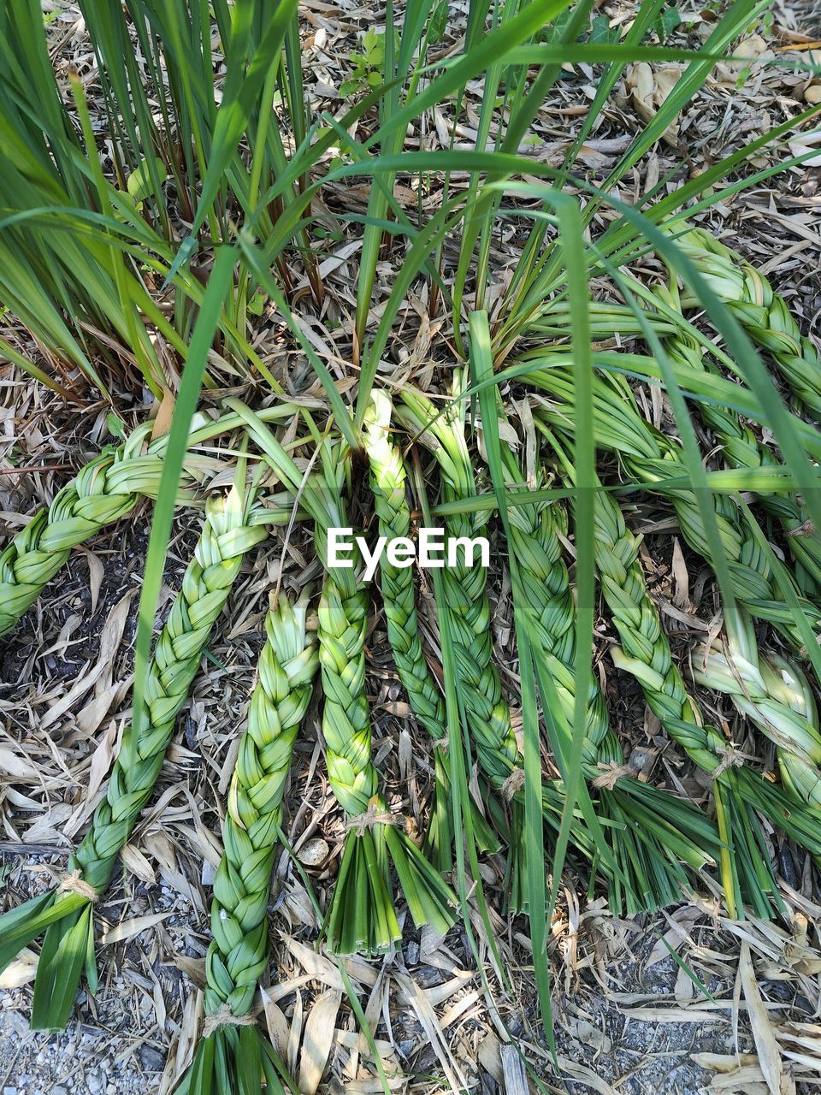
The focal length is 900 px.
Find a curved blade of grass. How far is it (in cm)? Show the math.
Position in the image: (175, 466)
Edge pixels: (136, 730), (225, 246)
Size in pixels = √((225 − 136)² + (730 − 246)²) = 492 px
Actual size ≈ 24.2 cm
Distance from the camera = focal length × actual size / size in pixels = 900 × 24.2 / 492 = 44.3 cm
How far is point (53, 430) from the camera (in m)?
0.821
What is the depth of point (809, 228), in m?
0.931
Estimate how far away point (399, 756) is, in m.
0.787
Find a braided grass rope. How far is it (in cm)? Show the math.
Position in the image: (352, 732)
Edge pixels: (243, 404), (392, 943)
Size in pixels = √((392 − 243)² + (943 − 404)²) = 559 px
Actual size ≈ 45.5 cm
Distance from the camera = focal length × actual size / size in pixels = 900 × 45.5 / 559 = 73.3 cm
